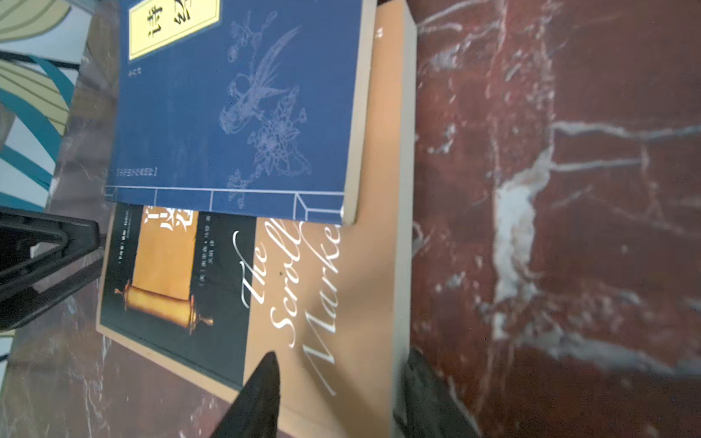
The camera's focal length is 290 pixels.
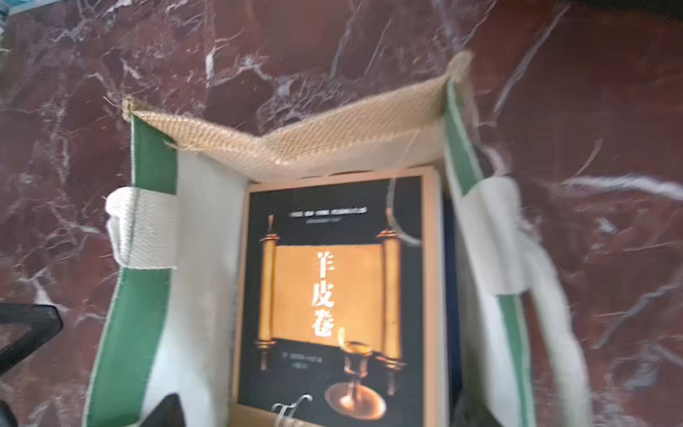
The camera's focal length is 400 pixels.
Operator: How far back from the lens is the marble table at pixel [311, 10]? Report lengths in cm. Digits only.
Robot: 46.6
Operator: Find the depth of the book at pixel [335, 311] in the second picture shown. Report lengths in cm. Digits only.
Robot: 25.6
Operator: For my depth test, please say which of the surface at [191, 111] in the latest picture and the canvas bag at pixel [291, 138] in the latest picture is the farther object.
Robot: surface at [191, 111] in the latest picture
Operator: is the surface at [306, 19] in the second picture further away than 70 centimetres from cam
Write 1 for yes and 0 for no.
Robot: 0
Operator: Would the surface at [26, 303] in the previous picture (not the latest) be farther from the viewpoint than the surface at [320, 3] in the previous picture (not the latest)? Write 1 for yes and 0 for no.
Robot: 1
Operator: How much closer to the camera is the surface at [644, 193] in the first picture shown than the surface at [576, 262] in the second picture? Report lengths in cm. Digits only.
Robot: 27.4
